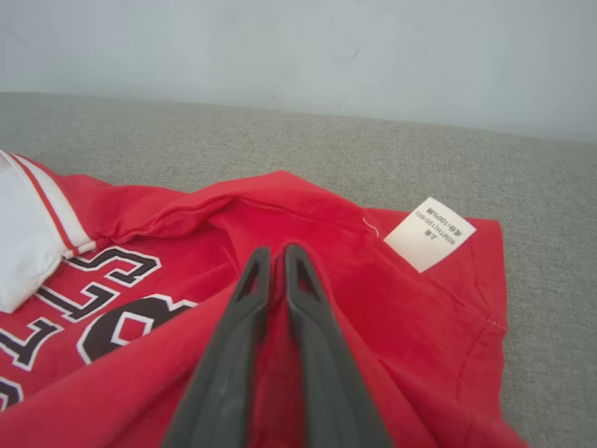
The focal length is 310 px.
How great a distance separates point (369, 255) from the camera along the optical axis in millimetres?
155

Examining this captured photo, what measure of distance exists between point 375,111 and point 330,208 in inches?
12.04

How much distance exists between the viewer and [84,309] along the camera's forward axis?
0.158 m

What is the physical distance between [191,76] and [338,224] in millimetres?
388

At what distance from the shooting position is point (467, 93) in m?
0.370

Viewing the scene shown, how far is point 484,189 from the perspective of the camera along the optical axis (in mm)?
215

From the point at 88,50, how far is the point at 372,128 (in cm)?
44.8

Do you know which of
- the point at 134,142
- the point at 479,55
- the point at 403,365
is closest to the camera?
the point at 403,365

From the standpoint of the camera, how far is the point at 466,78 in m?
0.356

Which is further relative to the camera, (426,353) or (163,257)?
(163,257)

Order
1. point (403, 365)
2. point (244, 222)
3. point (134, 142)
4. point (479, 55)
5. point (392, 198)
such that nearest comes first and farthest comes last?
point (403, 365) → point (244, 222) → point (392, 198) → point (134, 142) → point (479, 55)

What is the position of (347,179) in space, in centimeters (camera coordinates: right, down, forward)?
(3.6, -3.2, 22.2)

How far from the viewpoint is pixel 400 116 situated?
0.412 metres

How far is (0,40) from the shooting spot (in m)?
0.452

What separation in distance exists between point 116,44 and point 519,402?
568 millimetres

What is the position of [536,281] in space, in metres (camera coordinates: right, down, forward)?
(0.132, 0.032, 0.169)

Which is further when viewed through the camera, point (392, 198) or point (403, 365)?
point (392, 198)

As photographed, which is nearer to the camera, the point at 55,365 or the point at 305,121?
the point at 55,365

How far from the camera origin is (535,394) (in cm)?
13.5

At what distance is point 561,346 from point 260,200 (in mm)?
166

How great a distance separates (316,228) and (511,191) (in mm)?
149

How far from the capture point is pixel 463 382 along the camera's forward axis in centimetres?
13.0

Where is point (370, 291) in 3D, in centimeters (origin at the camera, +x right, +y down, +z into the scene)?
(3.5, 3.3, 15.0)
